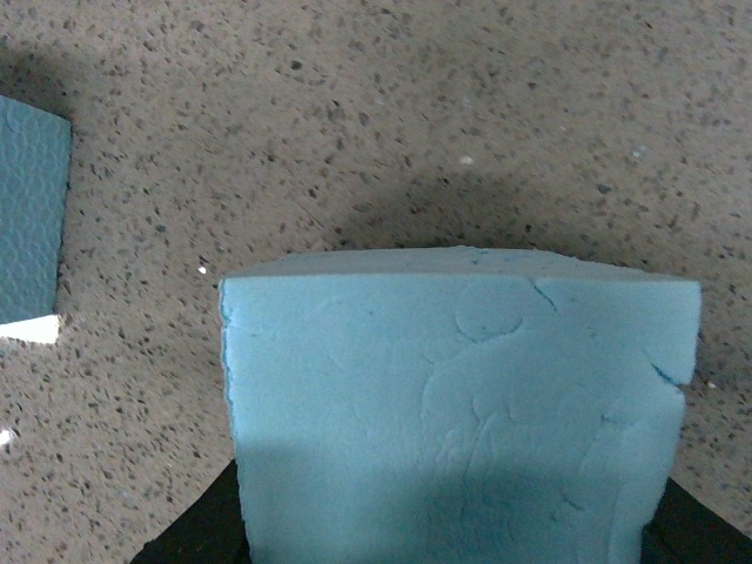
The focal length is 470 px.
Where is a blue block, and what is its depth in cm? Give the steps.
Pixel: (461, 404)
Opposite edges: (229, 405), (683, 405)
Size in pixels = 683 - 229 = 454 px
Actual size ≈ 5.9 cm
Distance = focal length · actual size / size in pixels = 470 · 5.9 / 454 = 6.1 cm
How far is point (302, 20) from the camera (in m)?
0.12
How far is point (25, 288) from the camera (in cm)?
12.4
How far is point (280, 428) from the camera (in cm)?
6.2
